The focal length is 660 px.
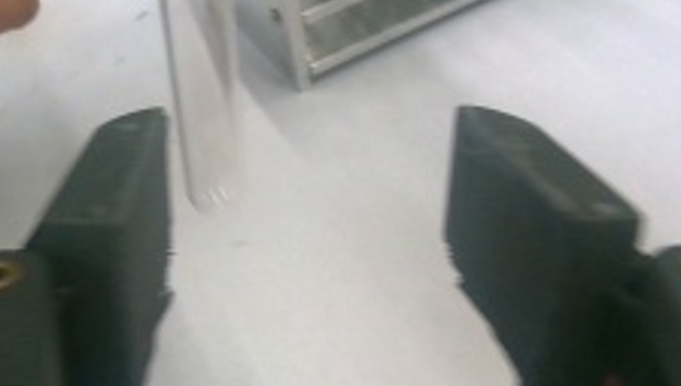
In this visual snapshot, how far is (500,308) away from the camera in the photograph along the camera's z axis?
92mm

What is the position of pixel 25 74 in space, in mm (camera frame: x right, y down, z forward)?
(-173, -65, 345)

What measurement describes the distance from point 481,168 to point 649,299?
28mm

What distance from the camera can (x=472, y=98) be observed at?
1.001ft

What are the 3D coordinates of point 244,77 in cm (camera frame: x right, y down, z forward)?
(-4.8, -5.8, 32.7)

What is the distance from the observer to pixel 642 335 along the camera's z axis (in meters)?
0.073

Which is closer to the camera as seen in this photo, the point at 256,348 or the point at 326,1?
the point at 256,348

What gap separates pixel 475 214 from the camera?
97 mm

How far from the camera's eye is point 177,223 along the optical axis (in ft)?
0.891

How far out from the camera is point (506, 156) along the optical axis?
0.293ft

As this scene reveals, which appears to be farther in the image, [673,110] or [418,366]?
[673,110]

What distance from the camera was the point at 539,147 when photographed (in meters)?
0.092

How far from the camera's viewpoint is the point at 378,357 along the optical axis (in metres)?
0.229

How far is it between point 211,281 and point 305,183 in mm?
58

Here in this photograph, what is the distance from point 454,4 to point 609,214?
0.907 feet

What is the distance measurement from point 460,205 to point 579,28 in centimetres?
26.0

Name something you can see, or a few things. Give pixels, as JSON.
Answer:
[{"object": "tube", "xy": [199, 77]}]

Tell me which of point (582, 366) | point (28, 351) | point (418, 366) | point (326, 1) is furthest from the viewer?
point (326, 1)
